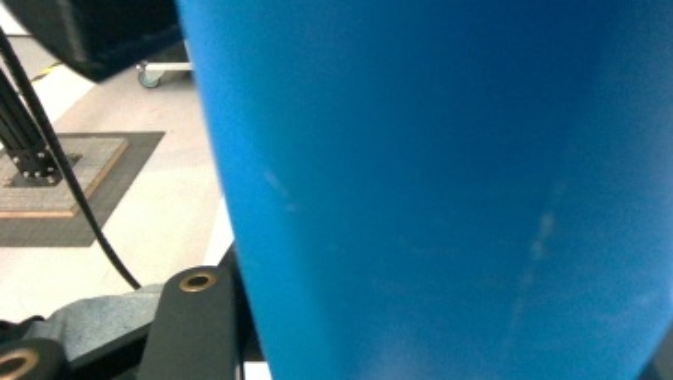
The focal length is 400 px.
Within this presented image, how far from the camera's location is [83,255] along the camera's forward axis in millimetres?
1093

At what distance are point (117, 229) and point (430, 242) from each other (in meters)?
1.301

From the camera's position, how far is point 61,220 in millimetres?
1196

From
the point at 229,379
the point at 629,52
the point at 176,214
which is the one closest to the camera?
the point at 629,52

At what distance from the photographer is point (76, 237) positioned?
3.750ft

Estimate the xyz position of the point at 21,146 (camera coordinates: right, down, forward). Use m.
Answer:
(-0.974, -0.134, 1.279)

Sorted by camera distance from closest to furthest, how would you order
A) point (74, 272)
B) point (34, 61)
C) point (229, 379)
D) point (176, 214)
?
point (229, 379) < point (74, 272) < point (176, 214) < point (34, 61)

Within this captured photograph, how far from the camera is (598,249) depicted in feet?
0.156

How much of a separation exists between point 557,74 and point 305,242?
0.035 meters

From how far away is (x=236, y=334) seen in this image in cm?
7.2

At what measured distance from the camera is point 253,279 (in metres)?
0.064

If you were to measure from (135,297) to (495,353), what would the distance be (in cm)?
36.5

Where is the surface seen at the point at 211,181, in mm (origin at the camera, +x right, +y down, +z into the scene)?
(-407, -27, 1326)

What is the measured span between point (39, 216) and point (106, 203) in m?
0.174

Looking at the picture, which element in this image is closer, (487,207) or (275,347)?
(487,207)

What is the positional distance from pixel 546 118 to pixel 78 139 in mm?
1811

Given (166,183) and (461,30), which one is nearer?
(461,30)

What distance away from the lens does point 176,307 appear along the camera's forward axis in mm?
77

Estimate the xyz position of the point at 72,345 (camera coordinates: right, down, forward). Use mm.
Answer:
(-201, 119, 313)

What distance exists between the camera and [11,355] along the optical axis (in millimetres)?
67

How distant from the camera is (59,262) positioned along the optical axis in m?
1.081

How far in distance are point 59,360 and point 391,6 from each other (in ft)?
0.238

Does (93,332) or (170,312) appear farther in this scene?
(93,332)
